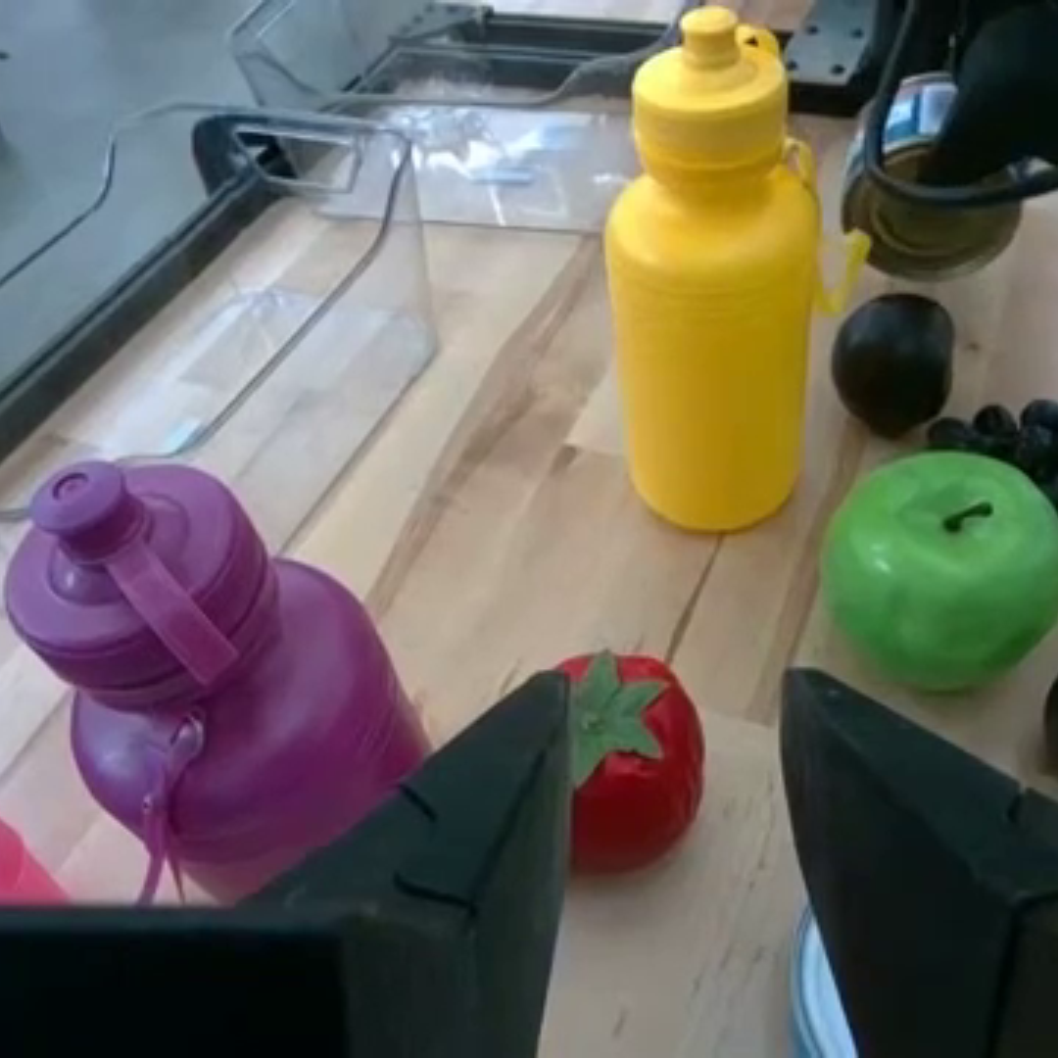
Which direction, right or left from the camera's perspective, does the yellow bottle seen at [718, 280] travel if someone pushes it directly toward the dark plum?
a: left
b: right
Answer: b
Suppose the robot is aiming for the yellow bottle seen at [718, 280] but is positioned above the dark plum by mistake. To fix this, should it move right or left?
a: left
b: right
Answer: a
